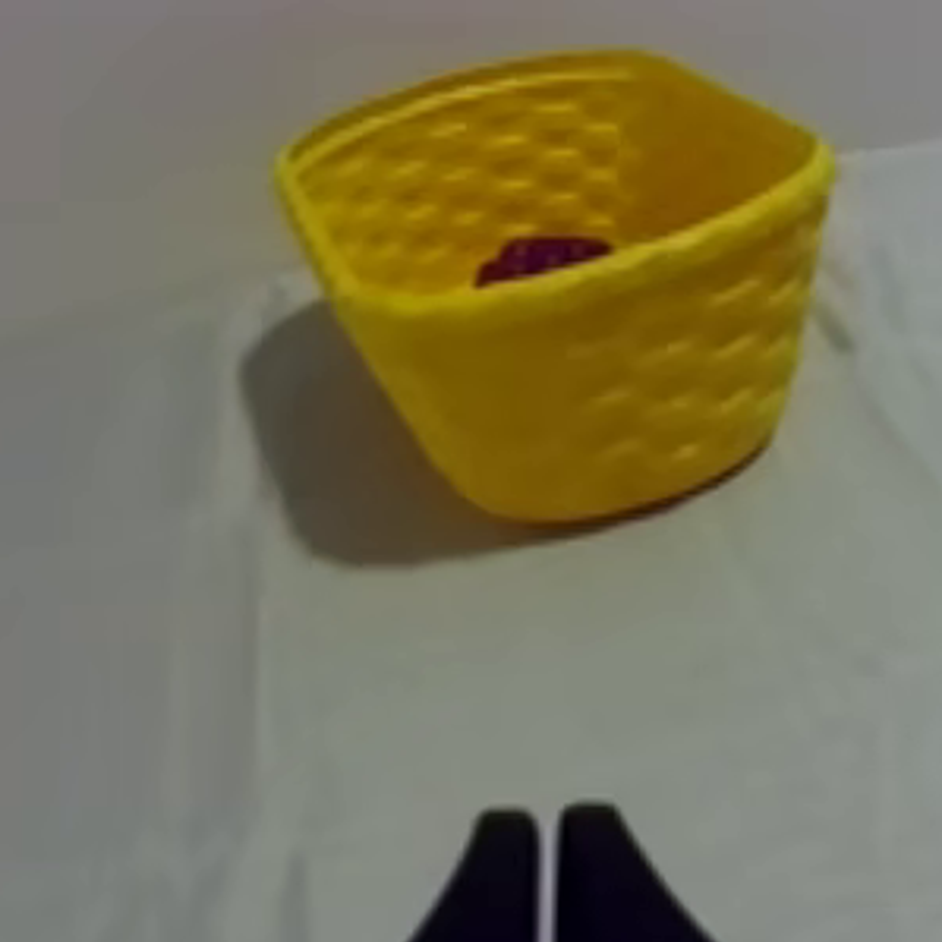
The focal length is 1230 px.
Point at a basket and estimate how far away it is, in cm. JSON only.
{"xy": [584, 379], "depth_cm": 40.2}
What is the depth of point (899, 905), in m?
0.317
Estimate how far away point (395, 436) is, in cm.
53.3
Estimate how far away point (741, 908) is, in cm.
32.6
